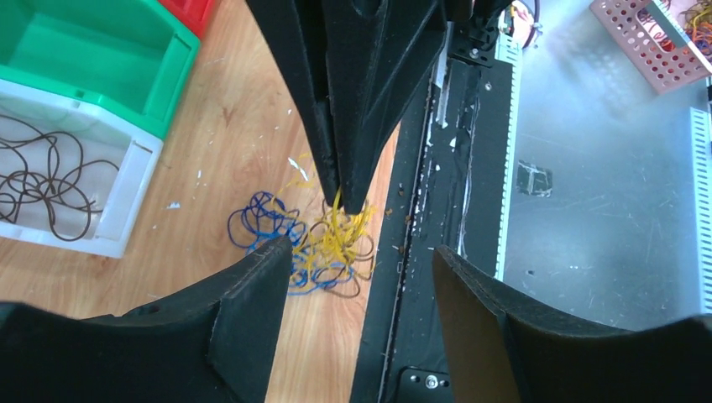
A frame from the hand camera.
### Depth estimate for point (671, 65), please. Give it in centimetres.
56 centimetres.

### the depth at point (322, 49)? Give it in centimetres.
11 centimetres.

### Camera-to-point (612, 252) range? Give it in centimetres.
51 centimetres.

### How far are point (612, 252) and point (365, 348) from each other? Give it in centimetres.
38 centimetres.

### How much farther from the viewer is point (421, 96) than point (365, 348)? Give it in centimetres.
8 centimetres.

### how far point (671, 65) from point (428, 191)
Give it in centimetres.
46 centimetres.

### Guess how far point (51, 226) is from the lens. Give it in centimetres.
34 centimetres.

